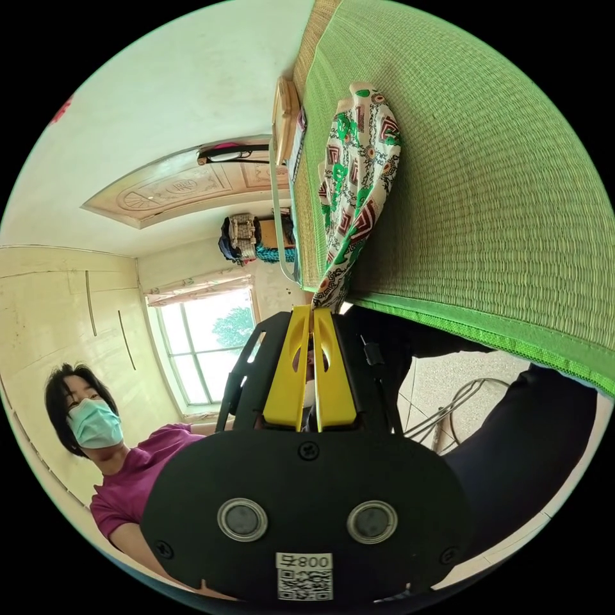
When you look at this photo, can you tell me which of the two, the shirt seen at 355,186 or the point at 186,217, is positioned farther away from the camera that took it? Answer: The point at 186,217, I'd say.
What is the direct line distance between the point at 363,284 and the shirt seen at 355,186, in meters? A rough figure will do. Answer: Roughly 0.20 meters.
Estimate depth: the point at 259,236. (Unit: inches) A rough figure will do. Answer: 94 inches from the camera.
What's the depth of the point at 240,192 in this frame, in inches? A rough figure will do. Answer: Its depth is about 72 inches.
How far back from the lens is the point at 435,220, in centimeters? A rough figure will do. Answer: Maybe 16 centimeters.
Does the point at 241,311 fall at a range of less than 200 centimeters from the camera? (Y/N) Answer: N
